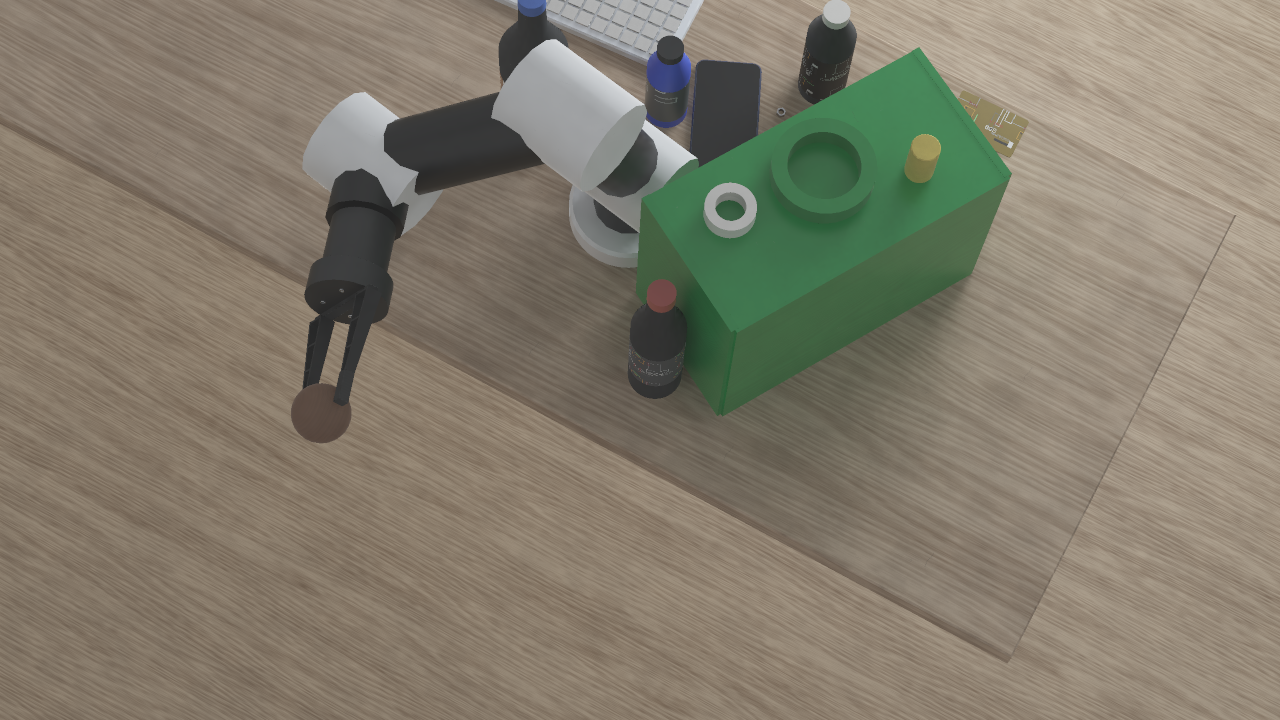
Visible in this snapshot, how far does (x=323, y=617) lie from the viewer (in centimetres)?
319.3

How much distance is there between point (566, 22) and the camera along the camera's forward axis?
2705 millimetres

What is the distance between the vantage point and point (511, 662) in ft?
10.424

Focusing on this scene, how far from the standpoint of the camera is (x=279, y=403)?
3304 millimetres

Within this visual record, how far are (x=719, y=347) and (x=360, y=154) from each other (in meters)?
0.419

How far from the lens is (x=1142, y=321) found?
102.46 inches

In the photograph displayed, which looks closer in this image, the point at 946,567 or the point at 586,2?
the point at 946,567

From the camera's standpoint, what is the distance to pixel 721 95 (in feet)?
8.800

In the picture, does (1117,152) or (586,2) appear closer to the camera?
(586,2)

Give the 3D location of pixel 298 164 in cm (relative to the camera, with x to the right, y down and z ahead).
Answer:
(-39.0, -22.4, 264.6)

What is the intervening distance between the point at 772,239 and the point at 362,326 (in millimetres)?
440

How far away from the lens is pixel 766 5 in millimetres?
2736

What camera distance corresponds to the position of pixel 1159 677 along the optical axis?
10.476 feet

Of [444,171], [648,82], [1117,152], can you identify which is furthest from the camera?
[1117,152]

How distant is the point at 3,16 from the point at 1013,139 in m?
1.186

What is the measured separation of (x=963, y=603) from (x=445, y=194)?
29.19 inches

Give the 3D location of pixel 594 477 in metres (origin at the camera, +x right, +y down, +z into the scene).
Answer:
(-0.064, 0.166, 3.277)
